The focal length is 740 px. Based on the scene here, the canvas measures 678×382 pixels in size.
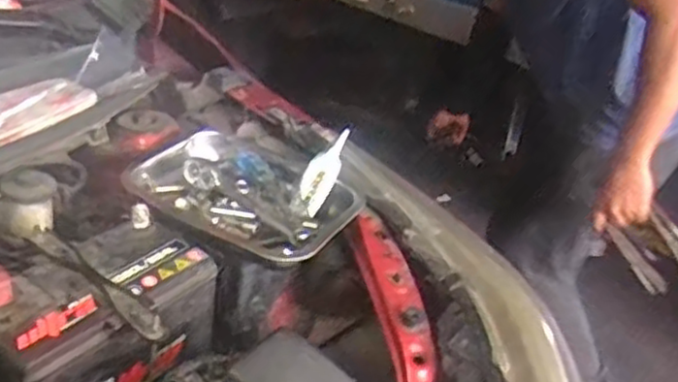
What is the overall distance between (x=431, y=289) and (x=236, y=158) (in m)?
0.308

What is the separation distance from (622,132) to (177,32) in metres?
0.877

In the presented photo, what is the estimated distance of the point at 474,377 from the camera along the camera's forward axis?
2.461 feet

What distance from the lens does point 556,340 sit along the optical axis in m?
0.819

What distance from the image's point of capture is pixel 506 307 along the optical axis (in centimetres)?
82.3

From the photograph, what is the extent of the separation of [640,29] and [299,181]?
757 mm

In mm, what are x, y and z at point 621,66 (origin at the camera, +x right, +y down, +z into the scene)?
(526, -233, 1380)

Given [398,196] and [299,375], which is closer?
[299,375]

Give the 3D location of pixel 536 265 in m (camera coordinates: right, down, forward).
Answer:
(0.449, 0.168, 1.690)

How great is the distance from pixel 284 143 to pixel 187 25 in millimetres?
259

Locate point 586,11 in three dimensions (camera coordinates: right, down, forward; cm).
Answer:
(45.0, -32.8, 134.3)

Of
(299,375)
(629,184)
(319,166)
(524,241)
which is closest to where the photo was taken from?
(299,375)

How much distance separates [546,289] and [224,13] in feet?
5.446

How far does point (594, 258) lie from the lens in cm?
154.5

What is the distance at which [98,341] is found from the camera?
2.243 feet

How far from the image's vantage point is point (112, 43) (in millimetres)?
943

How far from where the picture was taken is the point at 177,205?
0.863 metres

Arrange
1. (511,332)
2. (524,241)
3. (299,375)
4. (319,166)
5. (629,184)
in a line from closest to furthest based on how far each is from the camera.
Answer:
(299,375) → (511,332) → (319,166) → (629,184) → (524,241)

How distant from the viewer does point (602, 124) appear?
58.27 inches

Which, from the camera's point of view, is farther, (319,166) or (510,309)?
(319,166)

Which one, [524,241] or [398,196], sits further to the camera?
[524,241]

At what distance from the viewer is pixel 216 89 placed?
3.396 feet

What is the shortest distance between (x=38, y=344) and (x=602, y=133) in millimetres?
1177
